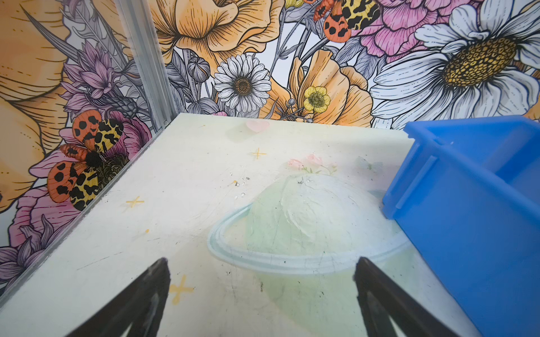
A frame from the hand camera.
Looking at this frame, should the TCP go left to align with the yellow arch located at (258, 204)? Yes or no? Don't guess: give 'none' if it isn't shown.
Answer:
none
Locate the bin with one point. Don't guess: give 'none' if it isn't shown.
Answer:
(473, 227)
